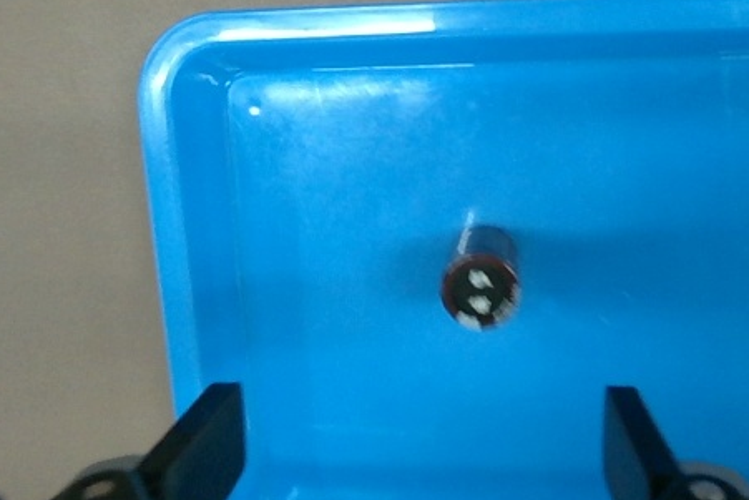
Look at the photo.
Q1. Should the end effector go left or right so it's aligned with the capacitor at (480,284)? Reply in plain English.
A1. For alignment with the capacitor at (480,284), the direction of travel is right.

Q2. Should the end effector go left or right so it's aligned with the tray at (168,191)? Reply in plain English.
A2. For alignment with the tray at (168,191), the direction of travel is left.

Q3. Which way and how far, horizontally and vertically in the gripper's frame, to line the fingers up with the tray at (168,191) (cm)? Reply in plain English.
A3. In the gripper's own frame, pointing the fingers straight at the tray at (168,191) calls for a shift of 11.2 cm to the left and 4.9 cm up.

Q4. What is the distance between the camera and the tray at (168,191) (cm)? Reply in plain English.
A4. The camera is separated from the tray at (168,191) by 26.5 cm.

